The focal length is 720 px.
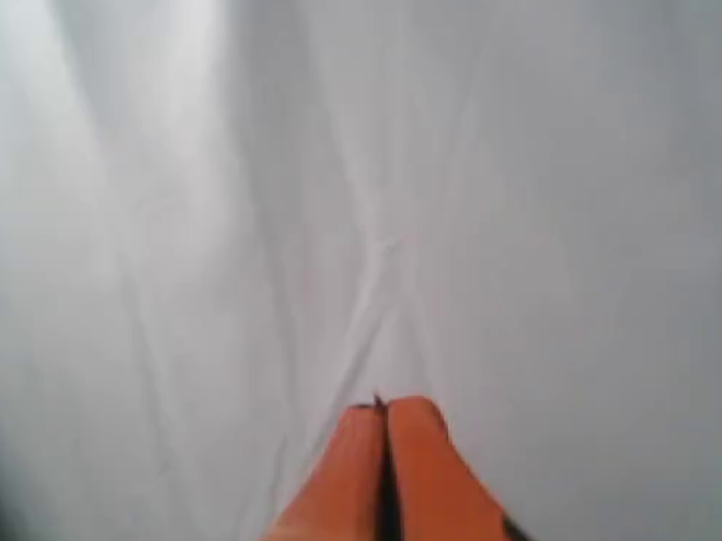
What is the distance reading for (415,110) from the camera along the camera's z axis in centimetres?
56.4

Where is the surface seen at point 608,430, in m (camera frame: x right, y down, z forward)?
(0.195, 0.126, 0.566)

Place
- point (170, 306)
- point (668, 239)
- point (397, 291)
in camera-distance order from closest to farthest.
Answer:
point (668, 239) → point (397, 291) → point (170, 306)

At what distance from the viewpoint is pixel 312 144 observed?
1.979ft

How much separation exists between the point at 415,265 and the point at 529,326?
0.343ft

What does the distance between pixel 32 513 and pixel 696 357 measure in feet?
2.38

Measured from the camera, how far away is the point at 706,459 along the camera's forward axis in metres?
0.54

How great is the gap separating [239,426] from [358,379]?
0.14 meters

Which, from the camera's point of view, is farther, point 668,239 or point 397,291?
point 397,291

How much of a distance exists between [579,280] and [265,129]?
0.942 ft

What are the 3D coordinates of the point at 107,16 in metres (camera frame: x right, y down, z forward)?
(-0.226, -0.227, 0.655)

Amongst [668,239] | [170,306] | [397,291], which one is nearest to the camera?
[668,239]

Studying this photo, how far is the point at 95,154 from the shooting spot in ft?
2.28

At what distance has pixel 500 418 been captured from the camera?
0.60 meters

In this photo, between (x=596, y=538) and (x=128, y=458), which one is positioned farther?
(x=128, y=458)

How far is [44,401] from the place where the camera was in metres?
0.80

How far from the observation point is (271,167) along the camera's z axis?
623mm

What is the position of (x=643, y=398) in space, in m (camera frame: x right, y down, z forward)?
(0.217, 0.098, 0.552)

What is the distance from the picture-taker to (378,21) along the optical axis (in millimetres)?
559

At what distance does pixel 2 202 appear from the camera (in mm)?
759

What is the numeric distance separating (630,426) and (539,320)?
0.11 m

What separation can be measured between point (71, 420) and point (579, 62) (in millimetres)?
621

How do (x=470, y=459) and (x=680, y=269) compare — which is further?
(x=470, y=459)
